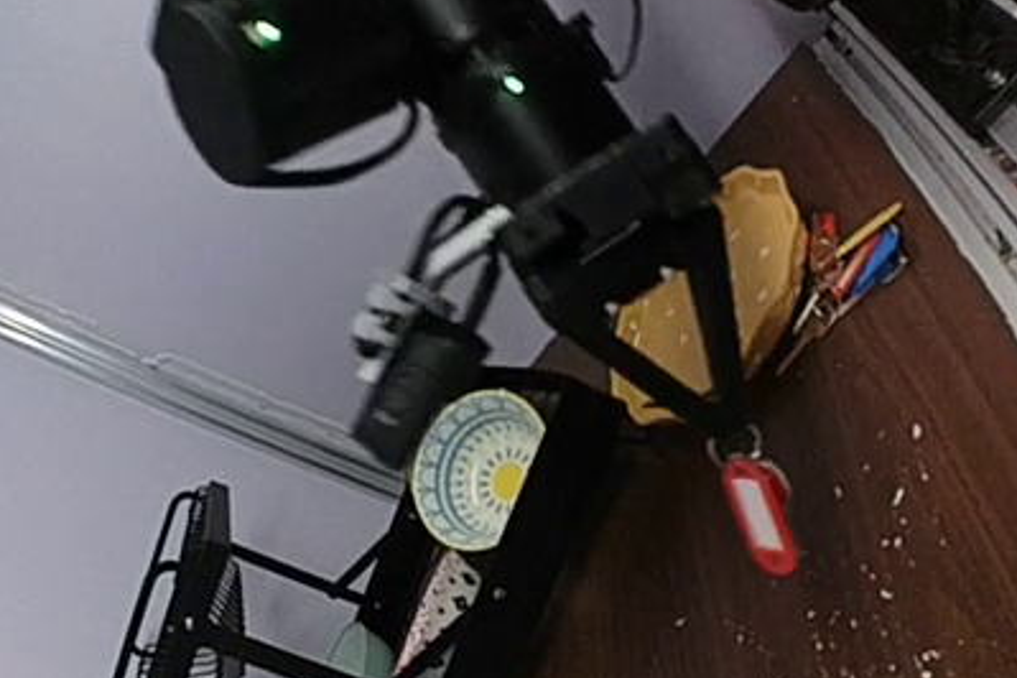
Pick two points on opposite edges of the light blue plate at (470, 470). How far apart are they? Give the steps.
Real span: about 12.6 cm
Edge pixels: (439, 542), (503, 390)
Span in pixels = sqrt((503 - 439)^2 + (542 - 390)^2) = 165 px
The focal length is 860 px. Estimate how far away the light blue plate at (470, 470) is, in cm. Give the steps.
Distance = focal length * real span / span in pixels = 860 * 12.6 / 165 = 65.7 cm
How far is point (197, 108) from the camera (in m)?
0.233
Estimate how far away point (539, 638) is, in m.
0.619
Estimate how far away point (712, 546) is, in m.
0.484
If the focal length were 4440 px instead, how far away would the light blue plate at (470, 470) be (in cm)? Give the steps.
Distance = focal length * real span / span in pixels = 4440 * 12.6 / 165 = 339.1 cm
